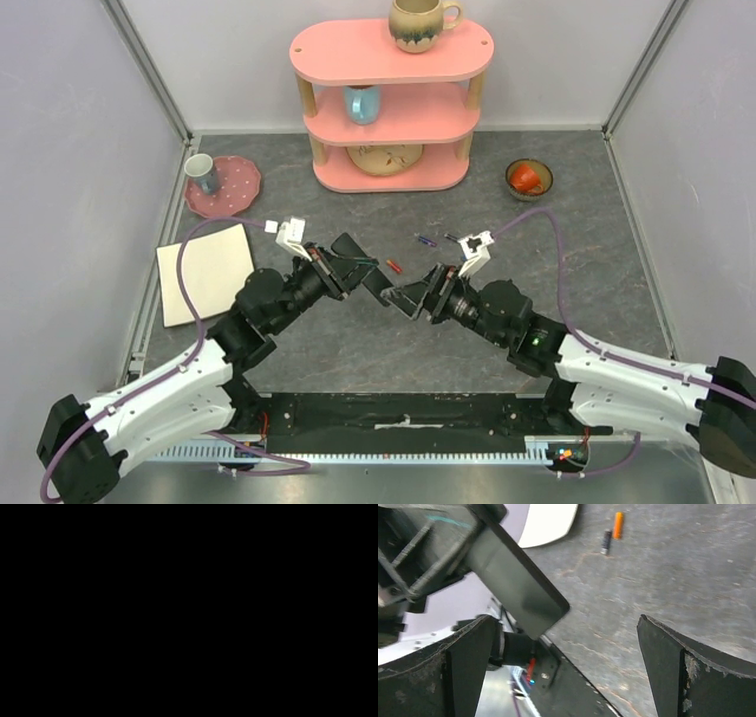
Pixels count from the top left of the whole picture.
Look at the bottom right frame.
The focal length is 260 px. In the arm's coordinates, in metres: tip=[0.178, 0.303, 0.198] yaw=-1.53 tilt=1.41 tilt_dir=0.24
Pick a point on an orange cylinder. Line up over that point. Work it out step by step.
Orange cylinder: pixel (619, 524)
Spot straight below the gripper: (564, 621)
Gap right in the picture ≈ -0.085 m (measured in the arm's xy plane; from this camera angle, the point appears right of the landing spot)
Gap up in the picture ≈ 0.212 m
Picture right, in the arm's axes = (cos(yaw), sin(yaw)) = (cos(-1.53), sin(-1.53)) = (0.041, -0.999)
Picture up, in the arm's axes = (-sin(yaw), cos(yaw)) = (0.999, 0.041)
Move = gap right × picture right + gap up × picture up = -0.085 × (0.041, -0.999) + 0.212 × (0.999, 0.041) = (0.208, 0.094) m
New position = tip + move = (0.178, 0.303) + (0.208, 0.094) = (0.386, 0.397) m
Length of the move = √(0.208² + 0.094²) = 0.228 m
Lined up already (within 0.02 m)? 0.228 ≥ 0.02, so no
